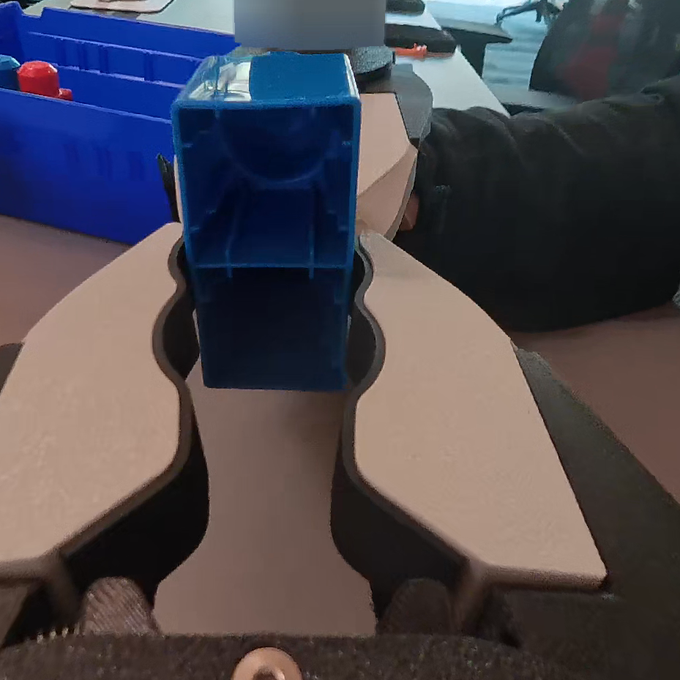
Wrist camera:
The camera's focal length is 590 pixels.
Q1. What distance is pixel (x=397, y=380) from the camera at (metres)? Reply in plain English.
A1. Looking through the camera, pixel (x=397, y=380) is about 0.089 metres away.

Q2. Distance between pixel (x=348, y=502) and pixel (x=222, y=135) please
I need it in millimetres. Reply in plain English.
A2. distance from pixel (x=348, y=502) to pixel (x=222, y=135) is roughly 67 millimetres

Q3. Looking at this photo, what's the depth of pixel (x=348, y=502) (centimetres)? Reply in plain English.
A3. From where the picture was taken, pixel (x=348, y=502) is about 7.7 centimetres away.

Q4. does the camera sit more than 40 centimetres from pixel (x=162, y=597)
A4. No.

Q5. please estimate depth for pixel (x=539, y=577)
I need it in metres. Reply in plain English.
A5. Pixel (x=539, y=577) has a depth from the camera of 0.068 metres.

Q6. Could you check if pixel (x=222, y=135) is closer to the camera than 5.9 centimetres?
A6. No.

